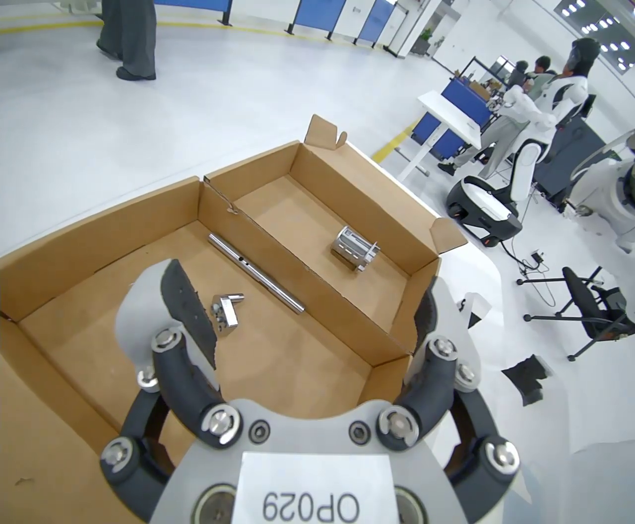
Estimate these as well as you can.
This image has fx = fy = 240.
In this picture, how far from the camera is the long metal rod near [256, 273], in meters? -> 0.295
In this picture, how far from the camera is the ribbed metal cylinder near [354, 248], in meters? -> 0.357
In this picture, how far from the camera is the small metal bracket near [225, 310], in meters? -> 0.239
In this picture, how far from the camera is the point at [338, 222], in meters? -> 0.437
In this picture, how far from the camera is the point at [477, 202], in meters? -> 2.009
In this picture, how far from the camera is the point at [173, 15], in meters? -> 2.144
